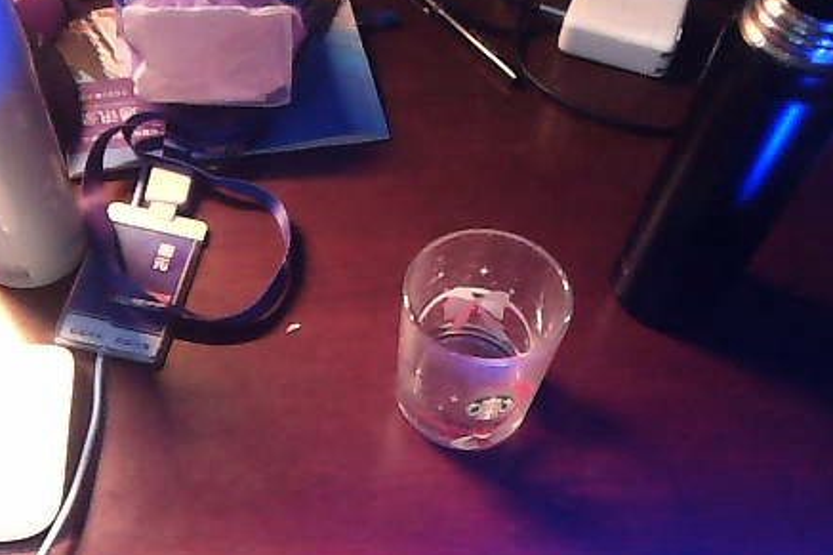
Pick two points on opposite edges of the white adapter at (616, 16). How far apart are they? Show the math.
Physical span ≈ 8.0 cm
Edge pixels: (568, 3), (681, 34)
Span in the image = √((681 - 568)² + (34 - 3)²) = 117 px
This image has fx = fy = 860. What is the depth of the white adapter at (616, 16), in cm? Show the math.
Depth = focal length · physical span / span in the image = 860 · 8.0 / 117 = 58.8 cm
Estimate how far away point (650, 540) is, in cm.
44.2
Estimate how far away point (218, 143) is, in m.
0.552
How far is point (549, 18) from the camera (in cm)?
63.2
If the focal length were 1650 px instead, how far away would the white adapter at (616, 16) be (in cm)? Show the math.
Depth = focal length · physical span / span in the image = 1650 · 8.0 / 117 = 112.8 cm
